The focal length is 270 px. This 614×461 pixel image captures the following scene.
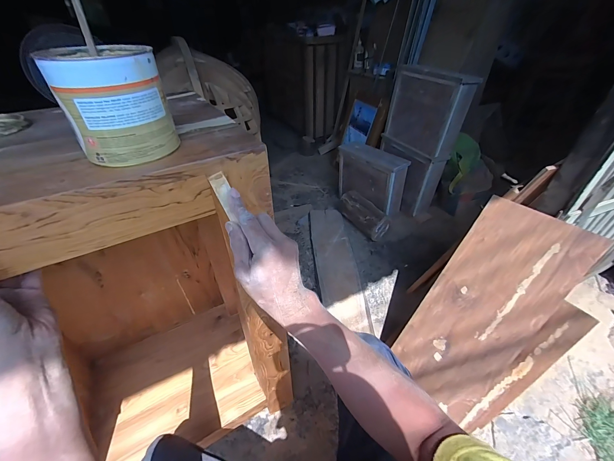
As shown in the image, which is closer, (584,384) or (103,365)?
(103,365)

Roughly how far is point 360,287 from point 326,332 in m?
0.902

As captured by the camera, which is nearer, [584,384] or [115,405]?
[115,405]

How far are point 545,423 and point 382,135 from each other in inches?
57.72

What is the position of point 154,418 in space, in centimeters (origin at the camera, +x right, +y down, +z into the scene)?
(-41.0, 50.6, 72.5)

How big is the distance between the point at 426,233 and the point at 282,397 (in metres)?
1.172

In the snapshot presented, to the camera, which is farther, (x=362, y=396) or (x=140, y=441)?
(x=140, y=441)

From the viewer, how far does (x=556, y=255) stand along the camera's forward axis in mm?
635

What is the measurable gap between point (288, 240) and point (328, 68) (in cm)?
215.7

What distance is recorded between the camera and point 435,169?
4.671 feet

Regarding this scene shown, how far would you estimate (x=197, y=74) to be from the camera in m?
1.176

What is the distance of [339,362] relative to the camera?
1.092 ft

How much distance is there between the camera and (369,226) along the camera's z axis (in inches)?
55.05

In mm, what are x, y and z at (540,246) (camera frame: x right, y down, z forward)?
(569, 40, 658)

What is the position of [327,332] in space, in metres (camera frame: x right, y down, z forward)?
(0.025, 0.127, 0.335)

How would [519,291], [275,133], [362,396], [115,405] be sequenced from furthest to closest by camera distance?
[275,133]
[115,405]
[519,291]
[362,396]

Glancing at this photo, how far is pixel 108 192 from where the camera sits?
0.286 m

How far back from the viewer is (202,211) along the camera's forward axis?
35.7cm

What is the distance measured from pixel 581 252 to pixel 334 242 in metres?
0.932

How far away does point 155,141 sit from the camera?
313mm

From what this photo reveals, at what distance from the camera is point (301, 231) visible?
1.520 meters

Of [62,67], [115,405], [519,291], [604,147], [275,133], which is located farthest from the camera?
[275,133]

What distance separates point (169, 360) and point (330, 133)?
203.9 cm
